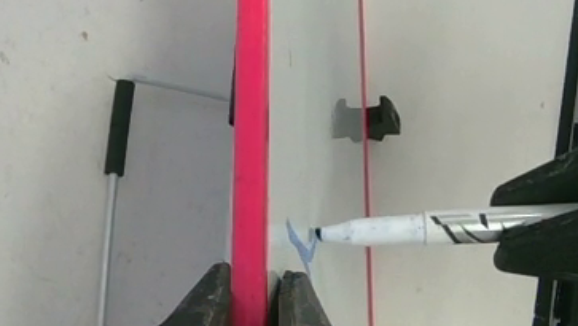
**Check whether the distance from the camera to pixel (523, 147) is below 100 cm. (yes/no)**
yes

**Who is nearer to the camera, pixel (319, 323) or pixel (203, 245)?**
pixel (319, 323)

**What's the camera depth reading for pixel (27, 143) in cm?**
~35.4 cm

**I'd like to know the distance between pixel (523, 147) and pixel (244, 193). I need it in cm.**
~42.2 cm

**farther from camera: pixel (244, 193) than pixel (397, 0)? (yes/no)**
no

